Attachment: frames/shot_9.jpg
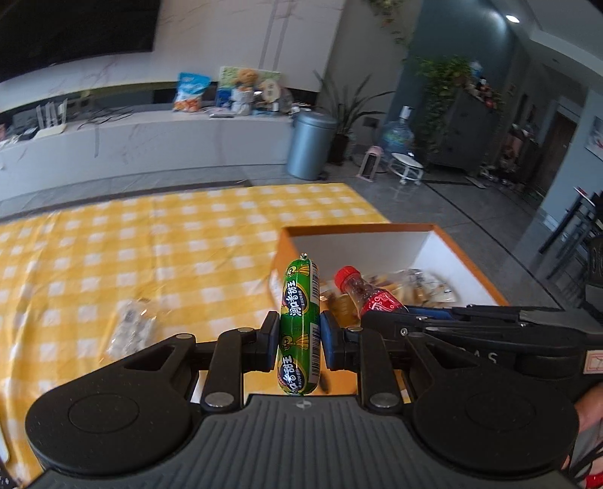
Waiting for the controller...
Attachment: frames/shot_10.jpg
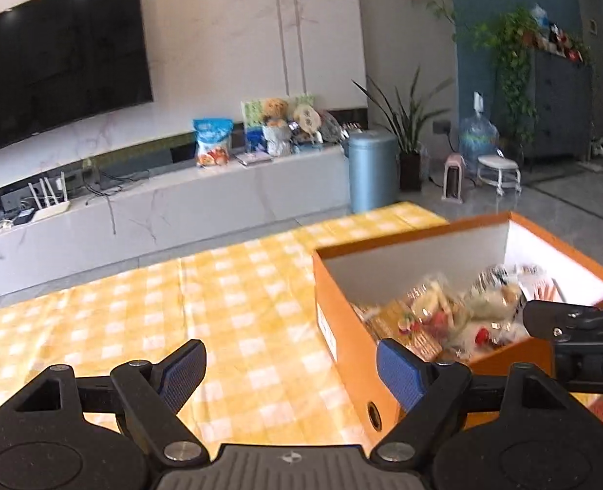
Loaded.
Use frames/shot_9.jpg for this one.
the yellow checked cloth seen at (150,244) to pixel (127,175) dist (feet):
4.0
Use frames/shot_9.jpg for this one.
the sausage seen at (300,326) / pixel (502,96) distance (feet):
14.3
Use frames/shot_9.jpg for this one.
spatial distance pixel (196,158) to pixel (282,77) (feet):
2.6
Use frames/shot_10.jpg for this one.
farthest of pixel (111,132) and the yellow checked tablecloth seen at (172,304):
pixel (111,132)
